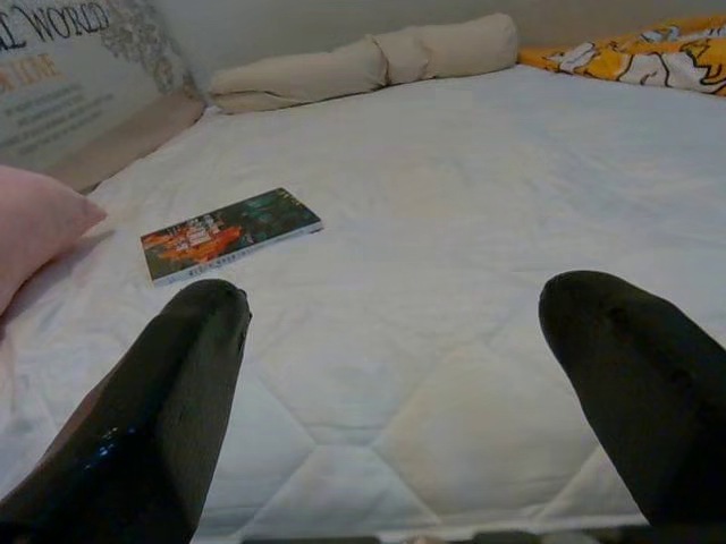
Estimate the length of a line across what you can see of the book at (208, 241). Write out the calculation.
Real span ~ 19.7 cm
Edges: (148, 263), (305, 207)
Span in the image = sqrt((305 - 148)**2 + (263 - 207)**2) = 167 px
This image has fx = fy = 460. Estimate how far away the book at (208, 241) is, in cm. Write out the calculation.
Depth = focal length * real span / span in the image = 460 * 19.7 / 167 = 54.3 cm
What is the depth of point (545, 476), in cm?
29.0
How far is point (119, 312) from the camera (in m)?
0.456
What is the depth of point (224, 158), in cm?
89.6
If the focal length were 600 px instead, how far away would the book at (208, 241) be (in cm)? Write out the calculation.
Depth = focal length * real span / span in the image = 600 * 19.7 / 167 = 70.8 cm
